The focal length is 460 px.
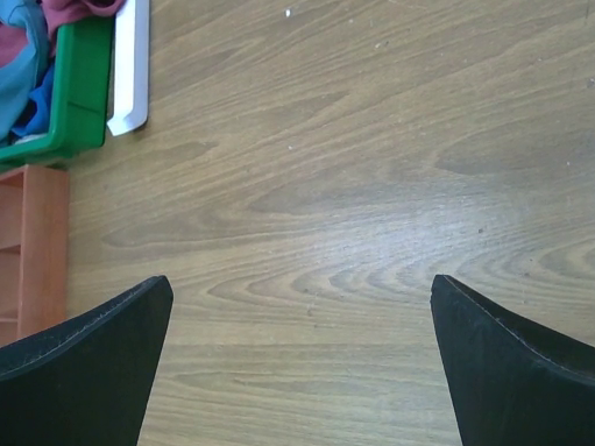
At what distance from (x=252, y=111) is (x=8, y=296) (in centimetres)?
40.9

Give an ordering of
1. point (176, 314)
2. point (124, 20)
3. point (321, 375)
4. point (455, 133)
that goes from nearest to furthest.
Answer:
point (455, 133)
point (321, 375)
point (176, 314)
point (124, 20)

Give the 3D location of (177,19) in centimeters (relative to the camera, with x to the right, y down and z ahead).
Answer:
(-12.1, -20.5, 46.4)

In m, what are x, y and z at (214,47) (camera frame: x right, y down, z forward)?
(-0.076, -0.162, 0.426)

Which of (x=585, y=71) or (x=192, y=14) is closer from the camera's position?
(x=585, y=71)

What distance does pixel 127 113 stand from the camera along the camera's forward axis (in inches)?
18.07

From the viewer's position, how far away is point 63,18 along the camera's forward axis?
0.471 metres

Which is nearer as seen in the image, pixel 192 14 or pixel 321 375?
pixel 321 375

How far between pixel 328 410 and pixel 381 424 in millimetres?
41

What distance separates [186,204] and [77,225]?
0.195 m

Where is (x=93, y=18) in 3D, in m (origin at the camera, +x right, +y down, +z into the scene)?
(-0.224, -0.225, 0.509)

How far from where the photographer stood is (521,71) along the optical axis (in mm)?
261

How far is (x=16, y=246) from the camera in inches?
21.18

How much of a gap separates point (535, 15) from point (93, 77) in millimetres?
441

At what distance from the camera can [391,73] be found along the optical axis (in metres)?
0.313

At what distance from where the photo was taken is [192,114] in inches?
17.18

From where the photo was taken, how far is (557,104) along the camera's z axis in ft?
0.811

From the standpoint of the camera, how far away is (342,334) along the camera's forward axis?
316mm

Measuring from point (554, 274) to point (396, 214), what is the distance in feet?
0.331

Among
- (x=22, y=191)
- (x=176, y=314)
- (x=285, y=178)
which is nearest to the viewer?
(x=285, y=178)

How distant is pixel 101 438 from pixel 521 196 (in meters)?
0.237

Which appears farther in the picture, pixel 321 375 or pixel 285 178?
pixel 285 178

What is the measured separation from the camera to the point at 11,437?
0.075 meters
